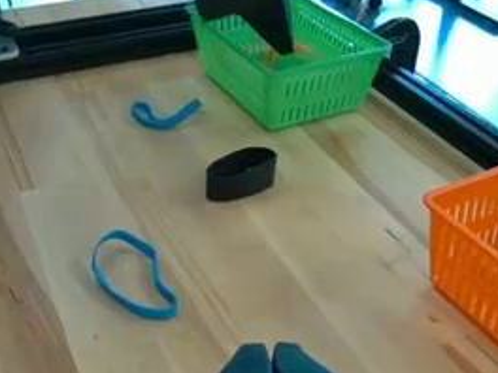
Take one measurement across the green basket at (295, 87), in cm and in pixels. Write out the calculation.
Real span ≈ 15.4 cm
Opposite edges: (206, 71), (388, 44)
Span in pixels = √((388 − 206)² + (71 − 44)²) = 184 px
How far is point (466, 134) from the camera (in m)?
0.46
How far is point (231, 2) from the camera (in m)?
0.40
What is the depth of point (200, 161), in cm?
45.2
